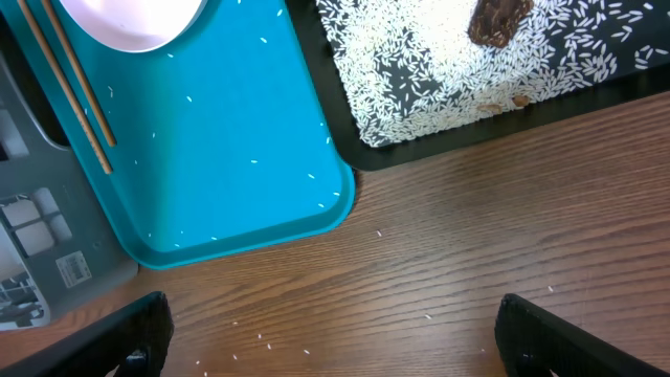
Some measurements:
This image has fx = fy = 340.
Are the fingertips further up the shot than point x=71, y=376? Yes.
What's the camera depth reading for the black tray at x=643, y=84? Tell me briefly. Roughly 212 millimetres.
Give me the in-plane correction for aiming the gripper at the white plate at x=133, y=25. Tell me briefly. I'd say 189 millimetres to the left and 78 millimetres up.
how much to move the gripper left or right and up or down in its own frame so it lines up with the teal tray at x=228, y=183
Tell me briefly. Go 105 millimetres to the left and 67 millimetres down.
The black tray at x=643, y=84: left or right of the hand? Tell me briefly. Pretty sure it's right.
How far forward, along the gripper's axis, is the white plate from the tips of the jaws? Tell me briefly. That'd be 278 millimetres.
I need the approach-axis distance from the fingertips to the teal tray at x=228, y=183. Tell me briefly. 239 millimetres or so.
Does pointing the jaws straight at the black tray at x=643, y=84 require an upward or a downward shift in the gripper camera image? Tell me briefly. Go up to aim at the black tray at x=643, y=84.
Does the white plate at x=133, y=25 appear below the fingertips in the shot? No.
